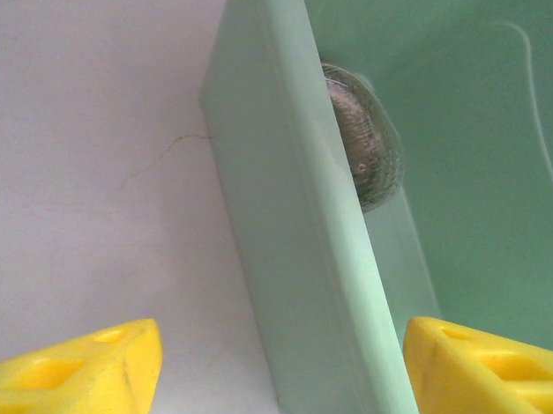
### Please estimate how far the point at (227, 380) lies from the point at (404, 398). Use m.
Around 0.194 m.

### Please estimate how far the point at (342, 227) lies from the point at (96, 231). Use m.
Around 0.206 m.

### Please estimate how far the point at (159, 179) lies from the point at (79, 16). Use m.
Around 0.146 m.

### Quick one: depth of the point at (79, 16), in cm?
27.5 cm from the camera.

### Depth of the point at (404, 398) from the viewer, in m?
0.113 m or so.

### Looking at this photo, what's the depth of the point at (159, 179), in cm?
27.8 cm.

